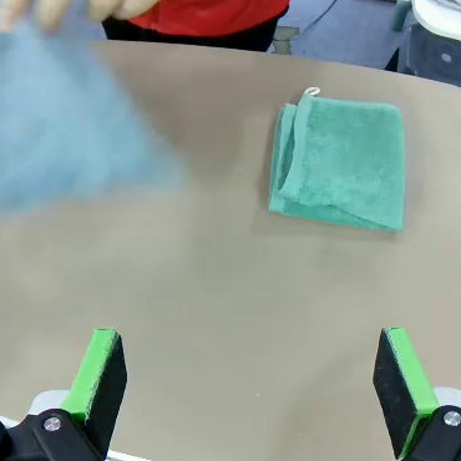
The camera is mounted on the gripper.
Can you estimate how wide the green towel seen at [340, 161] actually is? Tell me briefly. The true width of the green towel seen at [340, 161] is 0.178m.
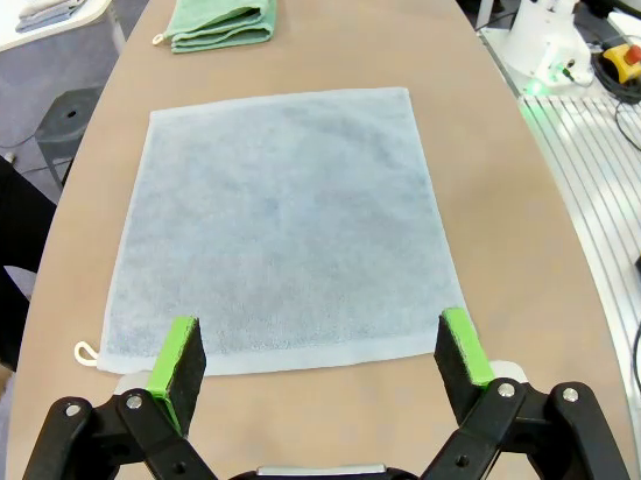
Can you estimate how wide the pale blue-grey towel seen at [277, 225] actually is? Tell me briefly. The true width of the pale blue-grey towel seen at [277, 225] is 0.338m.
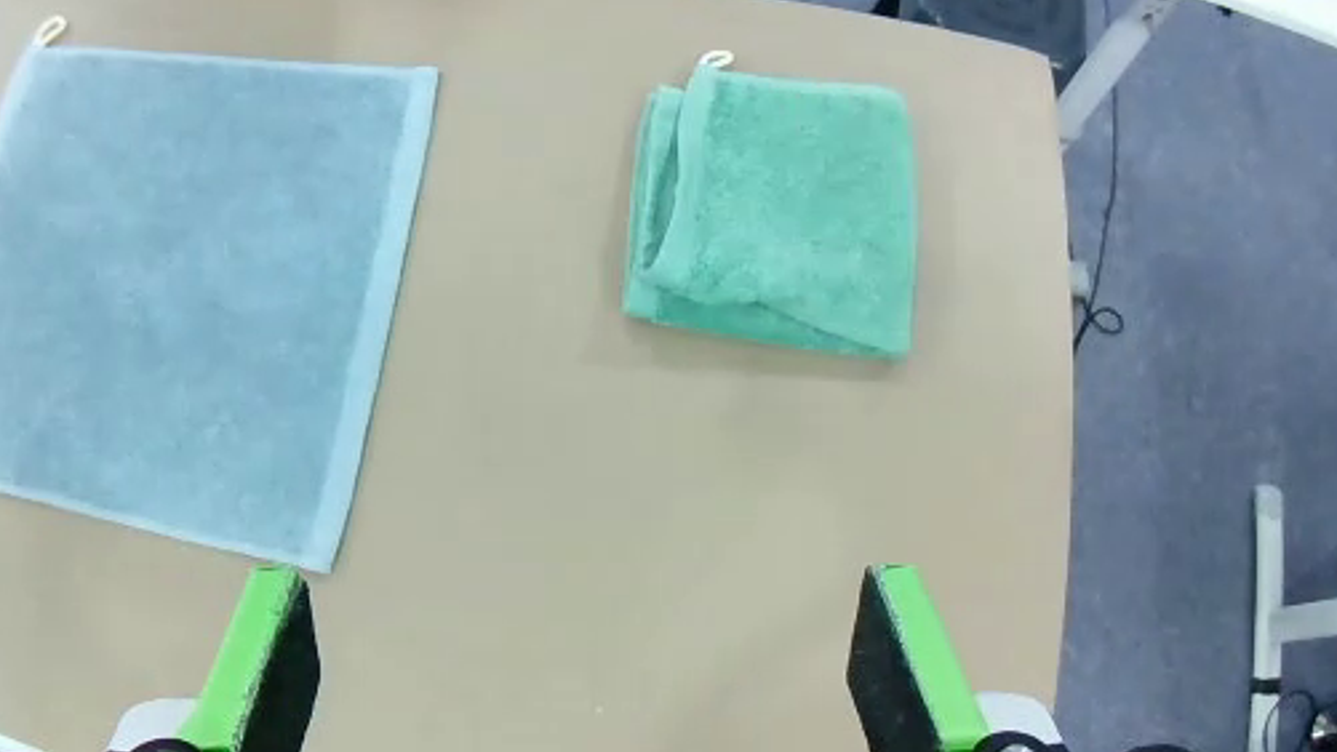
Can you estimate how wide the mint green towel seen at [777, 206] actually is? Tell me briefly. The true width of the mint green towel seen at [777, 206] is 0.180m.
